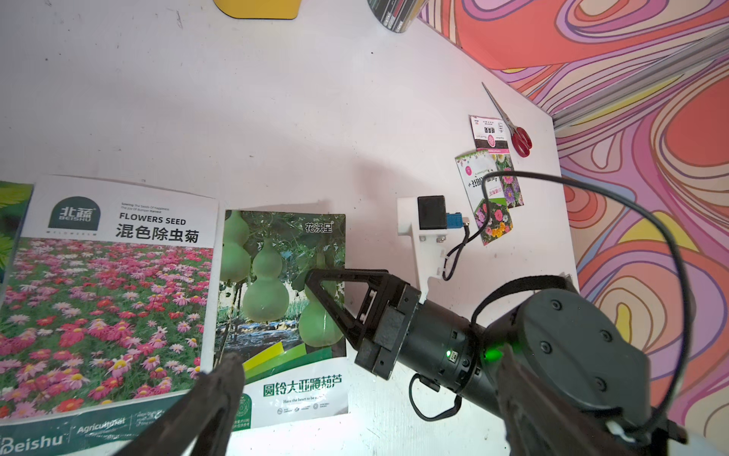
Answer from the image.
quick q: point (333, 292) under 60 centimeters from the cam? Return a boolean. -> True
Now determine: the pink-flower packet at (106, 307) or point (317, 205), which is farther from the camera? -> Point (317, 205).
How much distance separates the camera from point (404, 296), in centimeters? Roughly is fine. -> 20 centimeters.
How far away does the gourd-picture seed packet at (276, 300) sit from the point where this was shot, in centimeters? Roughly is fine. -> 24 centimeters.
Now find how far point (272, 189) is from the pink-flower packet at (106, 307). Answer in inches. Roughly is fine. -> 6 inches.
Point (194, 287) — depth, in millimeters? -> 213 millimeters.
